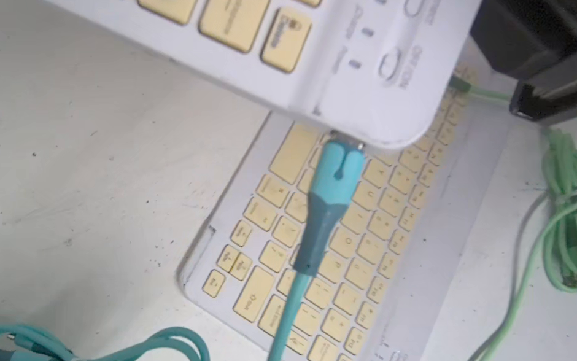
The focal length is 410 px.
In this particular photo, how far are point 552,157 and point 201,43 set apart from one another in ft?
1.02

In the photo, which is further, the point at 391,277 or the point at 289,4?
the point at 391,277

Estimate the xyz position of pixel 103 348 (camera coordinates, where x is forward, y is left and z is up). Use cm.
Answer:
(20.4, 10.2, -8.6)

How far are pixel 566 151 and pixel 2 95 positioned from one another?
374 millimetres

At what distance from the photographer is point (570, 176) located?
327 millimetres

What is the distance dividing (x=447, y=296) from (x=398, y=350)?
0.05 metres

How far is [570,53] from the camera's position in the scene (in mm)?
129

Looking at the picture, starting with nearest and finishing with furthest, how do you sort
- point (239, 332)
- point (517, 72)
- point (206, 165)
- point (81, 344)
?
point (517, 72) < point (81, 344) < point (239, 332) < point (206, 165)

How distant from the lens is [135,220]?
9.05 inches

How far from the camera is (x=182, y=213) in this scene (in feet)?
0.79

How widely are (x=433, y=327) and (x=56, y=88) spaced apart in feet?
0.89

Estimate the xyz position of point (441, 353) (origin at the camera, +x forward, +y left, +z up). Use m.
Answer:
(0.271, -0.092, -0.102)

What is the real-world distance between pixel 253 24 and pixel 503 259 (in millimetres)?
265

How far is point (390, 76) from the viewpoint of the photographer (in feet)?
0.36

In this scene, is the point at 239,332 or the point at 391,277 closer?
the point at 239,332

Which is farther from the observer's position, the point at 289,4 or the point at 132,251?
the point at 132,251

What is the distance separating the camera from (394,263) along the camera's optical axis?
10.86 inches

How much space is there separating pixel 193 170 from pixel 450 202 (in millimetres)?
172

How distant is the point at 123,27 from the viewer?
3.84 inches

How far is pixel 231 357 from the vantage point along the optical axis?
0.23 meters

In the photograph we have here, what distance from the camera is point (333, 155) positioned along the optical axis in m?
0.11

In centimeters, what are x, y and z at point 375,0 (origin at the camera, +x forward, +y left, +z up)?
(11.0, -1.9, 3.9)

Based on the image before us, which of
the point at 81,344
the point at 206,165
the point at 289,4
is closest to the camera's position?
the point at 289,4
